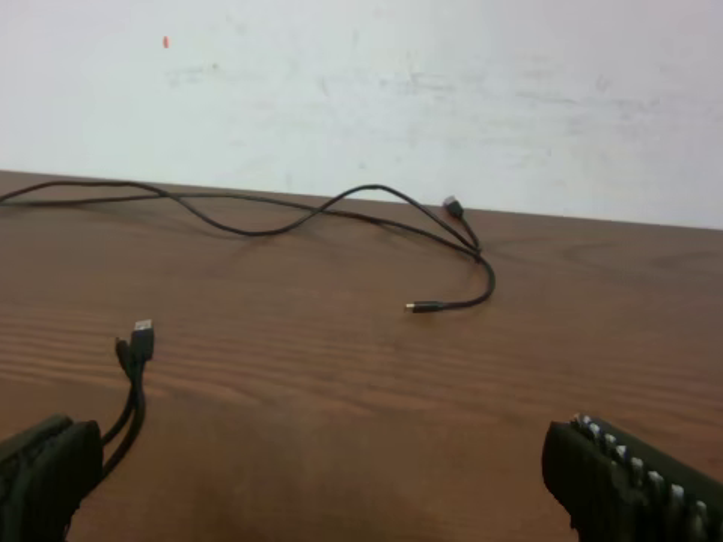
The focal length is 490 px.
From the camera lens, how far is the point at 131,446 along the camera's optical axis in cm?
27.5

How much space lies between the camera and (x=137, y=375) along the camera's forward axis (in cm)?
32.1

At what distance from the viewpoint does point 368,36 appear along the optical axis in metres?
0.526

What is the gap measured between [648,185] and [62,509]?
685 mm

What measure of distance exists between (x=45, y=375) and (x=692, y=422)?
0.440m

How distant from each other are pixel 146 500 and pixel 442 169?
478mm

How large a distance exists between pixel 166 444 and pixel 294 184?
394 mm

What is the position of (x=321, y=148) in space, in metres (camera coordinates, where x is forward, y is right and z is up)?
(0.587, -0.049, 0.148)

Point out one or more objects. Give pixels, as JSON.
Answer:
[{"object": "short black cable", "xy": [142, 334]}, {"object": "long black cable", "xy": [231, 226]}]

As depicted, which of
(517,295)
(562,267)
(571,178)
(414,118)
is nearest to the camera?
(517,295)

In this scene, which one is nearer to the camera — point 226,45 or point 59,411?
point 59,411

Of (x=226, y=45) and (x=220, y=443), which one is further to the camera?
(x=226, y=45)

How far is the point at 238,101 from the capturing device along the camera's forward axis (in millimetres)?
559

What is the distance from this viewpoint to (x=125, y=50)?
0.528 meters

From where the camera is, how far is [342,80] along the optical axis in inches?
21.59

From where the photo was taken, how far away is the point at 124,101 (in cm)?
55.6

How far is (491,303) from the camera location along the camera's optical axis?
0.448m

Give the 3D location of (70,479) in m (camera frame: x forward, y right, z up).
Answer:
(0.079, -0.050, -0.036)
